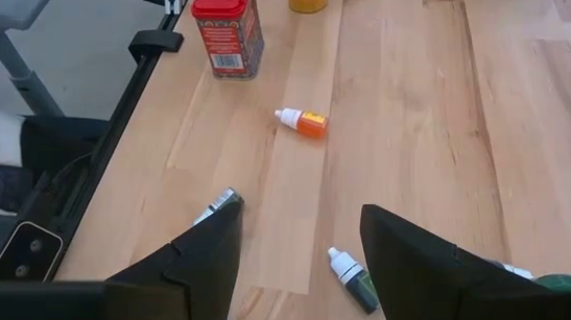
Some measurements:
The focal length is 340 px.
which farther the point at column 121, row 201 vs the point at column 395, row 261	The point at column 121, row 201
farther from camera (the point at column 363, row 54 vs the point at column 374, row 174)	The point at column 363, row 54
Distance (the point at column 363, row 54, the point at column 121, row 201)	0.275 m
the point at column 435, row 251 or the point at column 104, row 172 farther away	The point at column 104, row 172
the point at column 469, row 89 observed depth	0.322 m
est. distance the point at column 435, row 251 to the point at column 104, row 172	0.303 m
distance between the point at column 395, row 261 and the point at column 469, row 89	0.295 m
